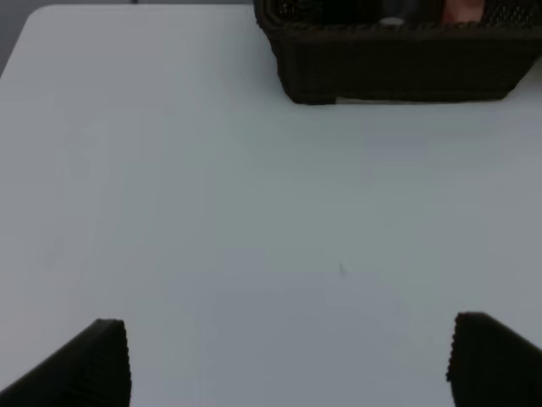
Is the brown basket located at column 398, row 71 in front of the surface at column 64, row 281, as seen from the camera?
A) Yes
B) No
B
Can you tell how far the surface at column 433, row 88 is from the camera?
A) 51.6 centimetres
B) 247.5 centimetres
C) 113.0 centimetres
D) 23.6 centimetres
A
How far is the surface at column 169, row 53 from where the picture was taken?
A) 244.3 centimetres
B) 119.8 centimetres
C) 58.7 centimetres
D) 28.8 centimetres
C
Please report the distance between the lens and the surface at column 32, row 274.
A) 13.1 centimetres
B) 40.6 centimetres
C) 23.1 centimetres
B
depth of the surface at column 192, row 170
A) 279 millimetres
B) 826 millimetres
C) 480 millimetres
C
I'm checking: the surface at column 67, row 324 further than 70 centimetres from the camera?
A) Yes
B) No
B
